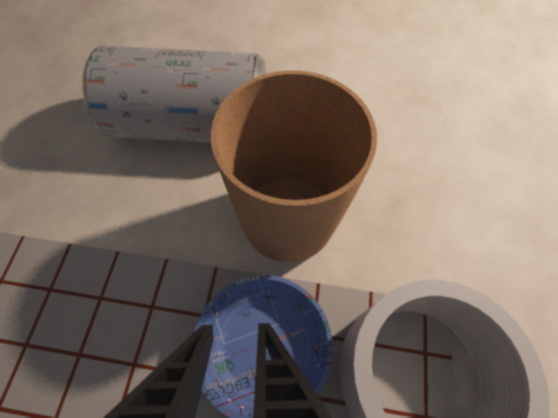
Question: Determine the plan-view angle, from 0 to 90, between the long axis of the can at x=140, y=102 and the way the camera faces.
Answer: 86 degrees

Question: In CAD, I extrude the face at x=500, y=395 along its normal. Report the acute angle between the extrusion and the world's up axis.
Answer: 90 degrees

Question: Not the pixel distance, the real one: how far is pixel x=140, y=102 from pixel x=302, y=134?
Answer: 11.3 centimeters

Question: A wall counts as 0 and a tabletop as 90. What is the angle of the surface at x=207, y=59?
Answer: 81 degrees

